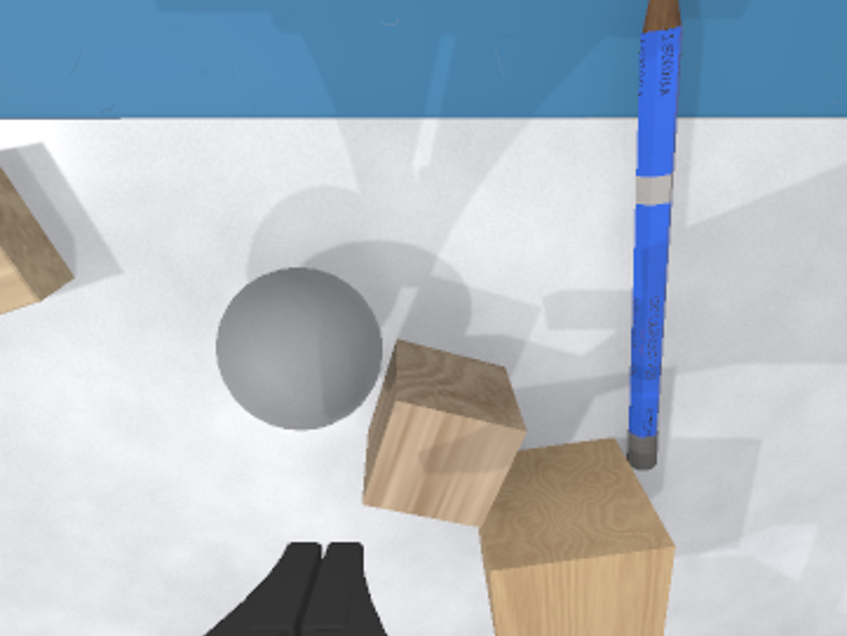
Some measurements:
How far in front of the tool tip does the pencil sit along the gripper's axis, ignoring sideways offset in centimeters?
3.9

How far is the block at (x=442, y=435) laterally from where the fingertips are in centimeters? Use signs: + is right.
2.7

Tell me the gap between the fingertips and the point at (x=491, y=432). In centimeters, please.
5.3

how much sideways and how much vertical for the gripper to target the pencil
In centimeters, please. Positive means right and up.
(8.3, 7.9)

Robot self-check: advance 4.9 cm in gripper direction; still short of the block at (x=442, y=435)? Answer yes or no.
no

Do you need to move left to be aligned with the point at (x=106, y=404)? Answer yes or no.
yes

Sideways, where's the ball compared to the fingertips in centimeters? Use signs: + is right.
-0.6

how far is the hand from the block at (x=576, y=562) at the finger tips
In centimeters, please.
7.1

